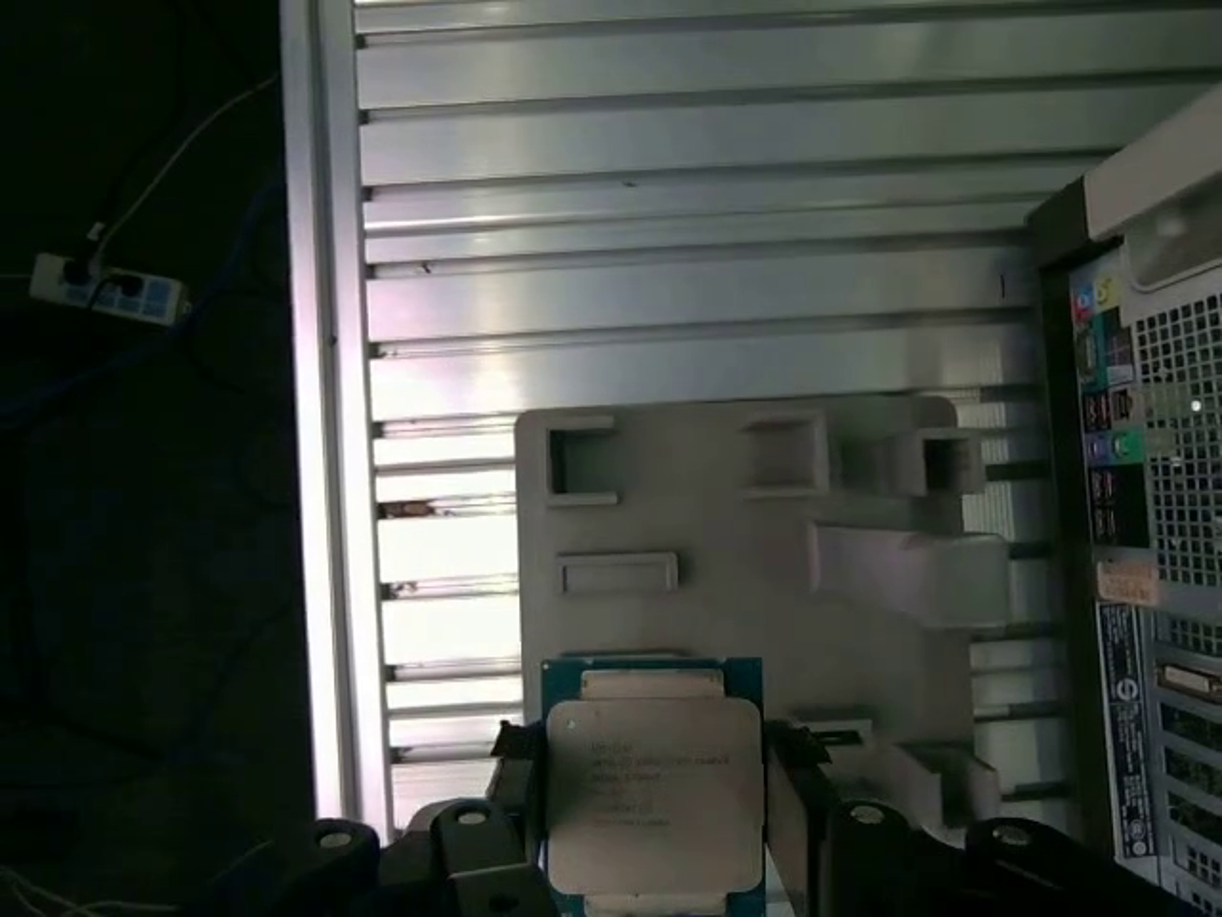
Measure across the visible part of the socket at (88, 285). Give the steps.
Real size ≈ 24.1 cm
Opposite edges: (34, 274), (187, 306)
Apparent size = sqrt((187 - 34)^2 + (306 - 274)^2) = 156 px
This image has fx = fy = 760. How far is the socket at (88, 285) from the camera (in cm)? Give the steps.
Distance = focal length * real size / apparent size = 760 * 24.1 / 156 = 117.4 cm
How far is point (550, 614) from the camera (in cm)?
36.2
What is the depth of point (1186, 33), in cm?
38.4
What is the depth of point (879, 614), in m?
0.366
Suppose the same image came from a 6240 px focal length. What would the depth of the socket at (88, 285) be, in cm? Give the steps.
Distance = focal length * real size / apparent size = 6240 * 24.1 / 156 = 964.0 cm
